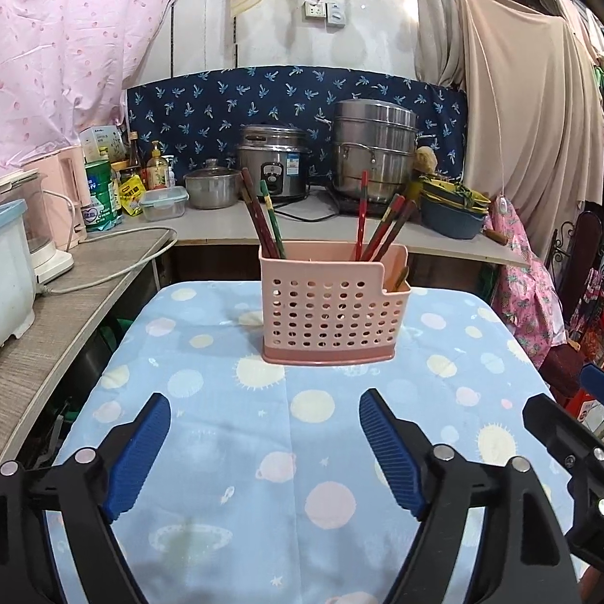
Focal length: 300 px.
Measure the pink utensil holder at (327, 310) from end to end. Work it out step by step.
Real size ≈ 16.0 cm
Opposite edges: (334, 242), (334, 364)
Size in pixels = 364 - 242 = 122 px
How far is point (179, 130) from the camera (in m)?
1.039
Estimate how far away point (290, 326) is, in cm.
35.9
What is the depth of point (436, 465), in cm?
6.4
